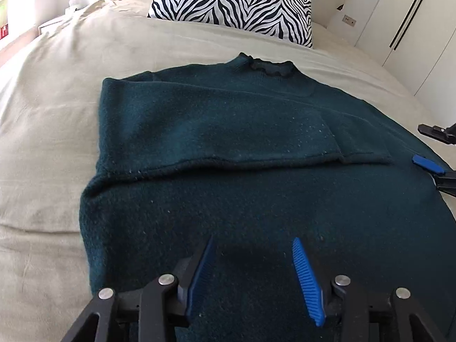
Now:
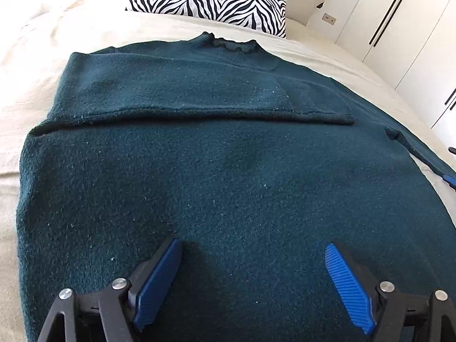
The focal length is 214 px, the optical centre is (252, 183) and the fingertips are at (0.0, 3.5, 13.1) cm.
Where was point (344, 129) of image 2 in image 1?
[382, 169]
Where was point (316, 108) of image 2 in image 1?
[358, 148]
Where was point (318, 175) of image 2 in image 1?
[362, 222]
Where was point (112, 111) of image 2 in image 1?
[171, 164]
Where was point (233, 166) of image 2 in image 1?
[295, 221]
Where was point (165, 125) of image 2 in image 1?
[227, 177]
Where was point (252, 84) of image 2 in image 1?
[298, 121]
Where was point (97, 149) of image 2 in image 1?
[164, 209]
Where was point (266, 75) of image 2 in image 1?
[309, 107]
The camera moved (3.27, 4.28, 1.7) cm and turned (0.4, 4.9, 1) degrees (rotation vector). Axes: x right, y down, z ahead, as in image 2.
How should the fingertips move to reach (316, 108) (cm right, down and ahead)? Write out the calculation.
Match in image 1: (358, 148)
Lens distortion: large, but it has little effect on this depth
With the camera's turn undone = (358, 148) rotated by (-0.4, -4.9, -1) degrees = (335, 149)
Disparity in y = 149 - 108 = 41 px
Pixels from centre = 149 - 183 = -34 px
Depth = (focal length * move down - pixels from centre * move ahead) / disparity = (214 * 4.28 - (-34) * 1.7) / 41 = (915.92 - (-57.8)) / 41 = 973.72 / 41 = 23.7 cm
Right of the camera ≈ 7.6 cm
Down from the camera ≈ -9.0 cm
Offset = (right, down, depth) - fingertips = (7.6, -9.0, 23.7) - (0.0, 3.5, 13.1) = (7.6, -12.5, 10.6) cm
Would closing now pinch that exact spot? no
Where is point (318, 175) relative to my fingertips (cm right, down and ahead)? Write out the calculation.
Match in image 1: (362, 222)
Lens distortion: too large to triangulate
Depth ≈ 17.3 cm
Right of the camera ≈ 5.5 cm
Down from the camera ≈ -0.6 cm
Offset = (right, down, depth) - fingertips = (5.5, -0.6, 17.3) - (0.0, 3.5, 13.1) = (5.5, -4.1, 4.2) cm
Would closing now pinch that exact spot? no
